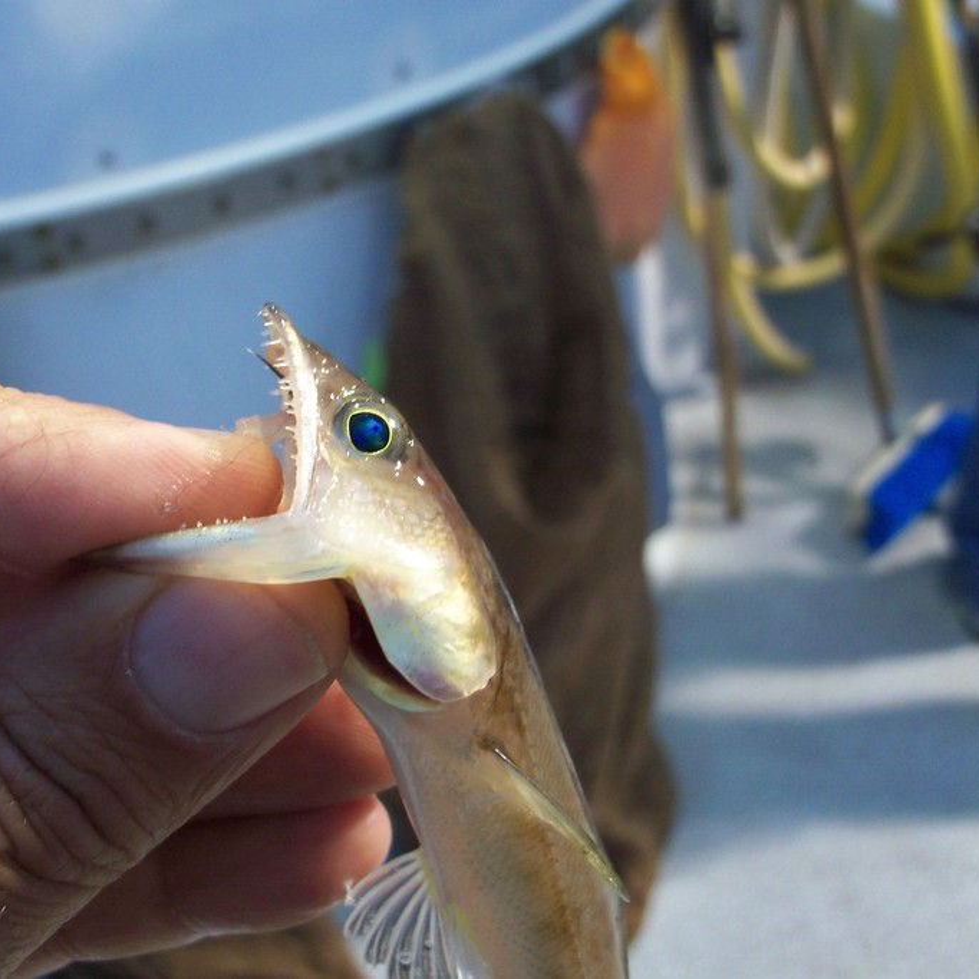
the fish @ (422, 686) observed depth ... 14.0 centimeters
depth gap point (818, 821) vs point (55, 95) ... 3.6 centimeters
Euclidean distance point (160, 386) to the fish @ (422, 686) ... 11.6 centimeters
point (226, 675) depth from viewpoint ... 13.8 centimeters
